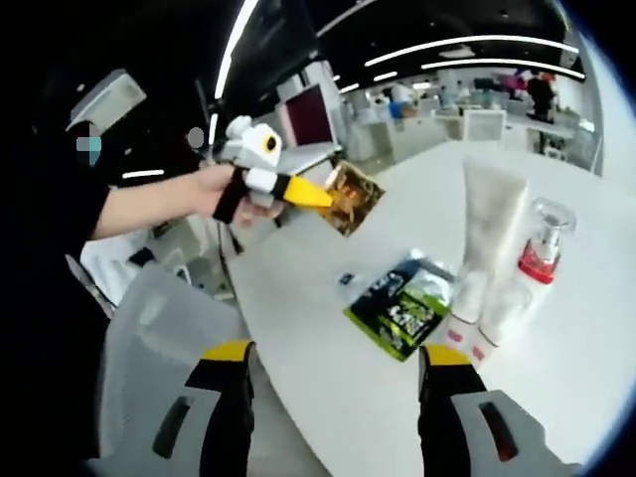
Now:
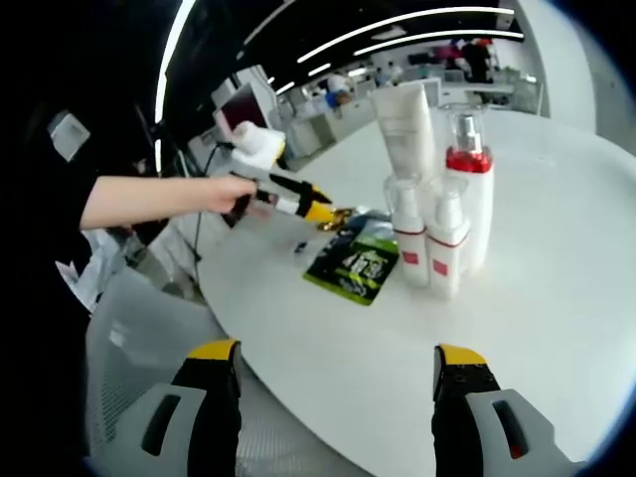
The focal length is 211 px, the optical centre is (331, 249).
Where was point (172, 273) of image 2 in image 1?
[204, 248]
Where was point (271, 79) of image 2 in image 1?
[337, 76]
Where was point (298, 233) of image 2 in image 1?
[346, 260]
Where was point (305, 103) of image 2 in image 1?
[367, 108]
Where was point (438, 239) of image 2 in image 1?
[488, 337]
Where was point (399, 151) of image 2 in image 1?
[479, 234]
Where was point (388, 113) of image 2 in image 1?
[478, 190]
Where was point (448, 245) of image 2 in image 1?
[494, 345]
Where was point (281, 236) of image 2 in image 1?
[327, 257]
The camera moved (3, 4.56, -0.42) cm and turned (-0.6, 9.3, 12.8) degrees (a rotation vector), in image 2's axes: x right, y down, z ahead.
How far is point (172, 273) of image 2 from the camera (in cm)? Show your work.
Same point in image 1: (204, 248)
Lens distortion: too large to triangulate
Depth: about 150.3 cm
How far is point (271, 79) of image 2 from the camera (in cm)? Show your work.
Same point in image 1: (337, 76)
Lens distortion: too large to triangulate
Depth: about 335.2 cm
